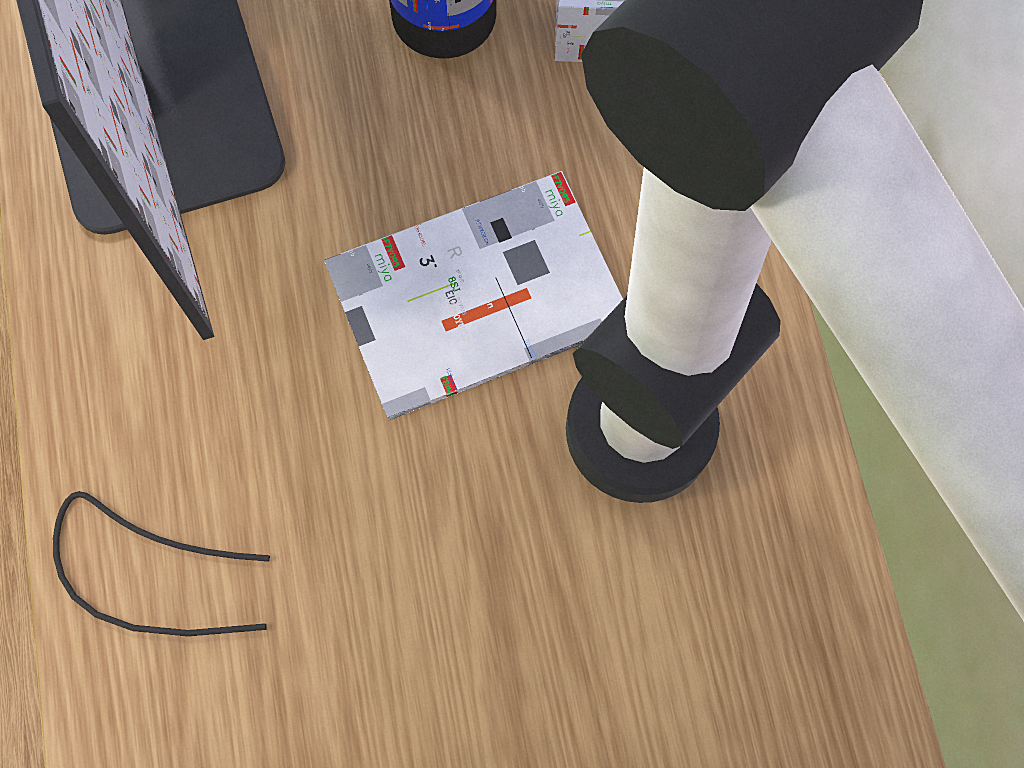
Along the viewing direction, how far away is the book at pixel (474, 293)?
Around 939 millimeters.
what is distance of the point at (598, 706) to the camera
Around 858 millimeters.
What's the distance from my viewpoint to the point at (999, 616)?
Around 1152 millimeters.
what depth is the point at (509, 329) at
Around 931 millimeters.
